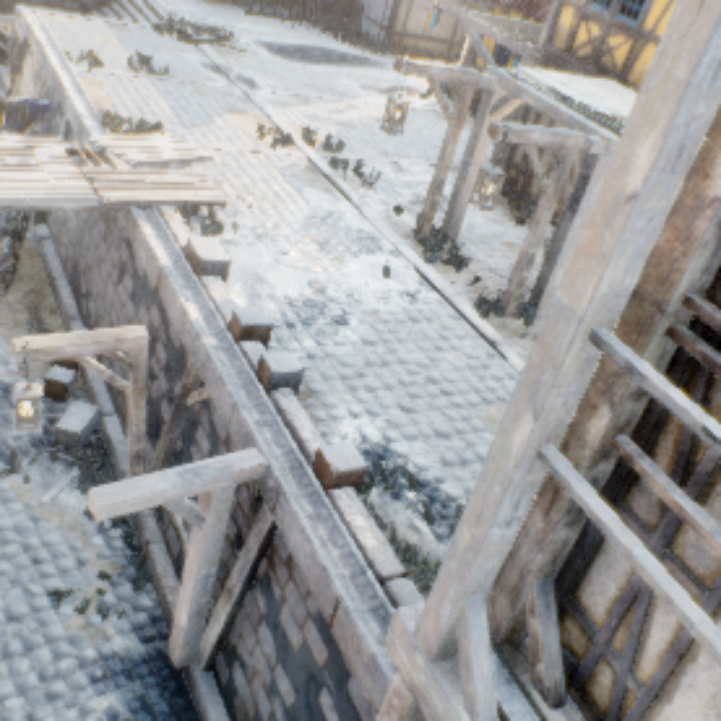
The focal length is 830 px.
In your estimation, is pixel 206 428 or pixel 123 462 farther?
pixel 123 462

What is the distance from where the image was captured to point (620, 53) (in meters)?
15.4

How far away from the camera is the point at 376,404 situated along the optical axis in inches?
401

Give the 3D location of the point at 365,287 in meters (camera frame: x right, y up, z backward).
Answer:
(0.08, 1.13, -12.76)

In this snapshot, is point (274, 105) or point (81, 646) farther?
point (274, 105)

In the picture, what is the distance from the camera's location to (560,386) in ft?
15.1

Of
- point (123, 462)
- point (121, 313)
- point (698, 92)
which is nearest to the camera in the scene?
point (698, 92)

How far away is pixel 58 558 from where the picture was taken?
36.7 ft

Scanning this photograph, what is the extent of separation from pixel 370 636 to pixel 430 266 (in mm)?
7881

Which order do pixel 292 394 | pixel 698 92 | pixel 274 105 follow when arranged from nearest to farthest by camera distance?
pixel 698 92 < pixel 292 394 < pixel 274 105

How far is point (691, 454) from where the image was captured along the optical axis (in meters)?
4.97

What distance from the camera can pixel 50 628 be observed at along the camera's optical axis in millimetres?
10281

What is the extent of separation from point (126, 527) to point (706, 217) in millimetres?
9715

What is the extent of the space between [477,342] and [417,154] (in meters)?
8.19

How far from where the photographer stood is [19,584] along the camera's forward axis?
10709 mm

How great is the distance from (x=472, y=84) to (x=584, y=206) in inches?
116

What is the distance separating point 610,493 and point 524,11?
19.0 m

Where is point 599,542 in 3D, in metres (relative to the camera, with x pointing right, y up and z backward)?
(1.63, -1.23, -5.67)

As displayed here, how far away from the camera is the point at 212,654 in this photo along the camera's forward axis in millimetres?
9733

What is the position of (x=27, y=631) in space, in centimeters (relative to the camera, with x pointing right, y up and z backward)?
(-407, -329, -1018)

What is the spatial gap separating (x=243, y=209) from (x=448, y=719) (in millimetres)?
10160

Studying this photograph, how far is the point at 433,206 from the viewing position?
14.6 metres

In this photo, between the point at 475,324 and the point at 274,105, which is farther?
the point at 274,105
